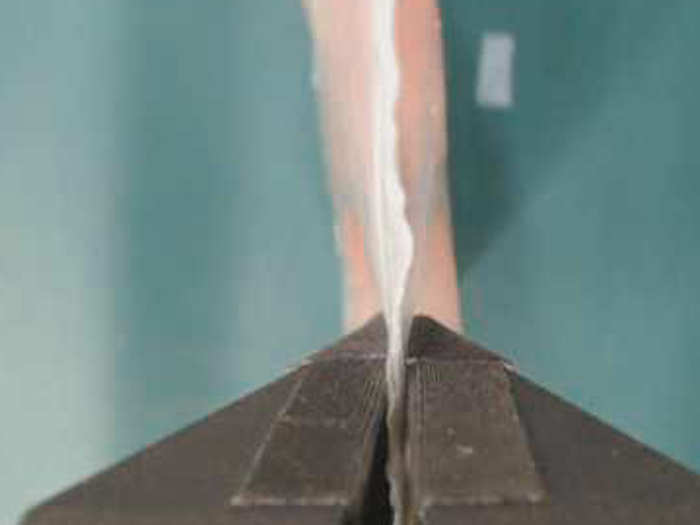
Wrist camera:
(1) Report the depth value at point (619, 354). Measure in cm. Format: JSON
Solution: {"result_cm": 35.9}
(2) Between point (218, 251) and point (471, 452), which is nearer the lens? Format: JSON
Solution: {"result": "point (471, 452)"}
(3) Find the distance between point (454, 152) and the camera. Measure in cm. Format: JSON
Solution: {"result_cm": 34.1}
